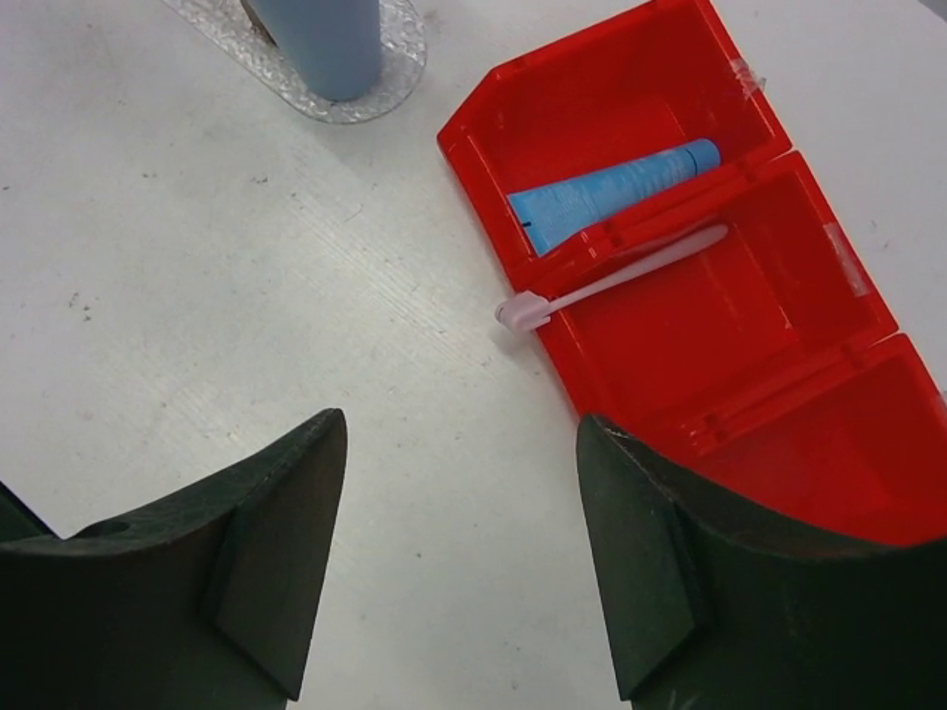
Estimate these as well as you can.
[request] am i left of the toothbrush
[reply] yes
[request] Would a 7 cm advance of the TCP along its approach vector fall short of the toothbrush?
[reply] yes
